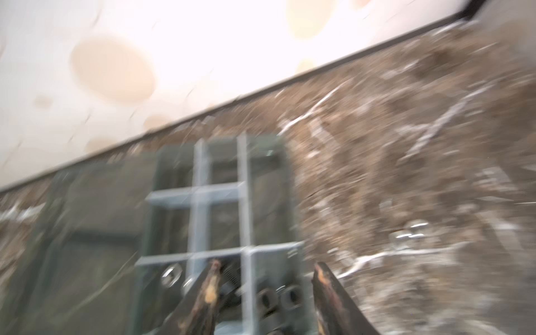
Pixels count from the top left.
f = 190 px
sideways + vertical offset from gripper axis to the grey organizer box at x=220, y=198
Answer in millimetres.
67 millimetres to the left, 77 millimetres down
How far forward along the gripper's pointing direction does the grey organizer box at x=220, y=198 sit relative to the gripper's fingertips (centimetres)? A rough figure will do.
17 centimetres
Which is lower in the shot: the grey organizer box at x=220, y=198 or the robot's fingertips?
the robot's fingertips
